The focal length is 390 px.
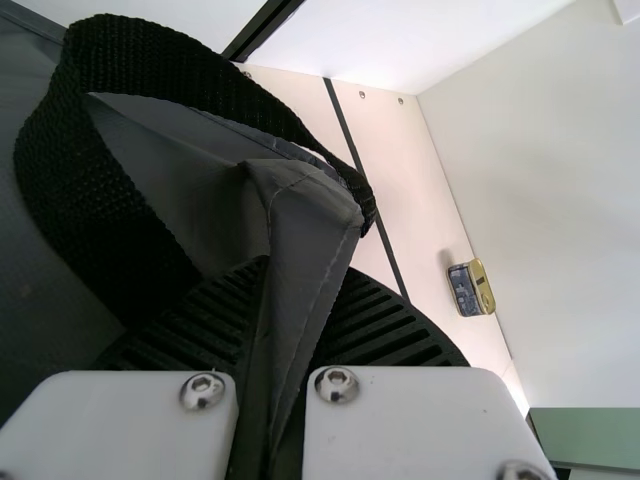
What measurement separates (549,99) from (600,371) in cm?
52.1

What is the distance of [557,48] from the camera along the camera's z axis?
66.0 cm

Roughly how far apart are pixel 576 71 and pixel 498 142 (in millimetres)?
166

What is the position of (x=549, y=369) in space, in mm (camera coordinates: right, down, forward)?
(473, 280, 797)

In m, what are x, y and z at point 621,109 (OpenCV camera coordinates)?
(0.486, -0.201, 0.623)

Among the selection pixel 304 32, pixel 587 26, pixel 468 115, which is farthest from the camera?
pixel 468 115

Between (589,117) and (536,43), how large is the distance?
16.0 centimetres

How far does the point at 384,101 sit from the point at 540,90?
0.906ft

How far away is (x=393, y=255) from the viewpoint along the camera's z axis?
2.023 ft

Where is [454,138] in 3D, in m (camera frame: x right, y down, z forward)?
(0.280, -0.199, 0.811)

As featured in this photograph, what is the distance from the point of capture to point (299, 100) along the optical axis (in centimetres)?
55.2

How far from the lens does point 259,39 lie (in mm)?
456

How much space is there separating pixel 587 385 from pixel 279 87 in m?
0.797

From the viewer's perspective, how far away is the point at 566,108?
67.1 cm

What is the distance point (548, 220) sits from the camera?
0.731 m

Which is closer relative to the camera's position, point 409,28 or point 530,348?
point 409,28

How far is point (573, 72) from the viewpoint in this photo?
65.3 centimetres

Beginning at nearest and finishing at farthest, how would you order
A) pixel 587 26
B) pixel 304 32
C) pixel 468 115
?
pixel 304 32 → pixel 587 26 → pixel 468 115

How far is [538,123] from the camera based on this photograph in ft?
2.312

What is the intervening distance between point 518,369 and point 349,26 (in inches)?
29.96

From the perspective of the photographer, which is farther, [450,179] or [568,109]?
[450,179]

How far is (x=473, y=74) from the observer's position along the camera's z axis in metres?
0.758

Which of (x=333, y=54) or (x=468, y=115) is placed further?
(x=468, y=115)
